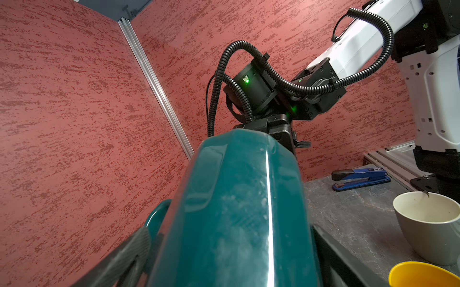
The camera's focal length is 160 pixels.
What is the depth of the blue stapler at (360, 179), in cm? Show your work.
True span: about 5.5 cm
Opposite edges: (359, 169), (361, 186)
Span in pixels = sqrt((361 - 359)^2 + (186 - 169)^2) = 17 px
Depth = focal length * true span / span in pixels = 160 * 5.5 / 17 = 51.8 cm
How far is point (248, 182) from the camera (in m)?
0.07
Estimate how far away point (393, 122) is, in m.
0.61
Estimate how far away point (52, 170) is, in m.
0.36
